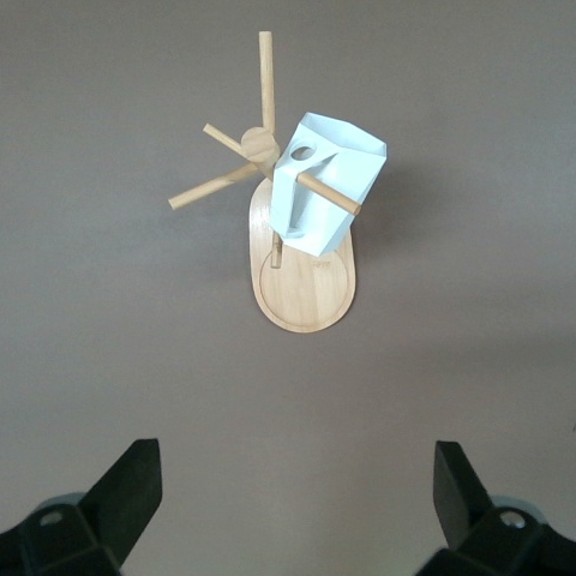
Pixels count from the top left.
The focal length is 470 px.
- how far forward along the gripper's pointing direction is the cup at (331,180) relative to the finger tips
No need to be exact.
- 22 cm
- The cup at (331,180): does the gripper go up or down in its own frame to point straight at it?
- up
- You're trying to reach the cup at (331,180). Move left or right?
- right
